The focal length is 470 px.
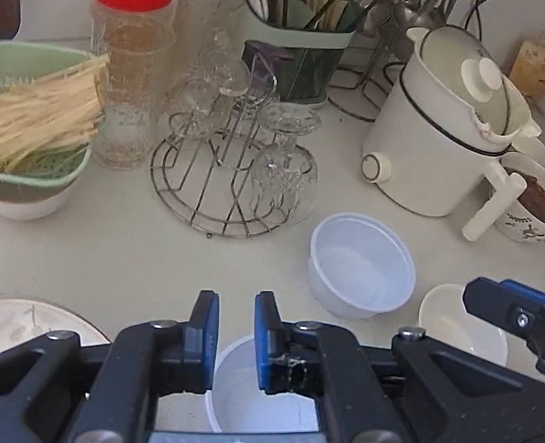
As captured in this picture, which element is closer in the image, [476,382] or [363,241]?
[476,382]

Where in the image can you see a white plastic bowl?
(258, 396)

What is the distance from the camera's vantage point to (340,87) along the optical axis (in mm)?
742

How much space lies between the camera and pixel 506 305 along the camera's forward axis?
0.198m

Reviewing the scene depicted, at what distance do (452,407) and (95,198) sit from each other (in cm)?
45.0

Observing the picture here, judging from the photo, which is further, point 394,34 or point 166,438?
point 394,34

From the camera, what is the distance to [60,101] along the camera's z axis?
0.340m

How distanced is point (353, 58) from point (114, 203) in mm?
508

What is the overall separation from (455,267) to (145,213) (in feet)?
1.248

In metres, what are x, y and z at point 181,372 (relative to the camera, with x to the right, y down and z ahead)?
(-0.020, 0.034, 0.100)

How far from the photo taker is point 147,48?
45.5 cm

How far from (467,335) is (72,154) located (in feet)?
1.459

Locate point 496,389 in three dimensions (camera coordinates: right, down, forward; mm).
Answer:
(44, 33, 82)

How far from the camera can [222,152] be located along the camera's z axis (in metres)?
0.558

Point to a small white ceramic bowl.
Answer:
(455, 327)

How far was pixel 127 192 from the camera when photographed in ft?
1.579

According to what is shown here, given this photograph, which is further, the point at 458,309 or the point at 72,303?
the point at 458,309

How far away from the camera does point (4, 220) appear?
40.9 cm

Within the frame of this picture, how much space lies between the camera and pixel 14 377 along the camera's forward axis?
79 mm
